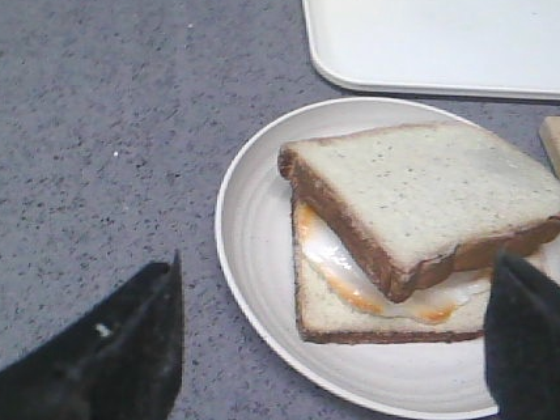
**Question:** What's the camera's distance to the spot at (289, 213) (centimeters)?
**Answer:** 35.9 centimeters

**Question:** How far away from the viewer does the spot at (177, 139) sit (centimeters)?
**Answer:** 39.1 centimeters

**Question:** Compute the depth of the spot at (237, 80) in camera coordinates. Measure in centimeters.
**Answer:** 42.9 centimeters

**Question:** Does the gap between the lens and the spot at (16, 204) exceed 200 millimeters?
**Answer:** Yes

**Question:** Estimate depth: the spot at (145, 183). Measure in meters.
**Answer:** 0.368 meters

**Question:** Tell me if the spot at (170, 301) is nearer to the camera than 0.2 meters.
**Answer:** Yes

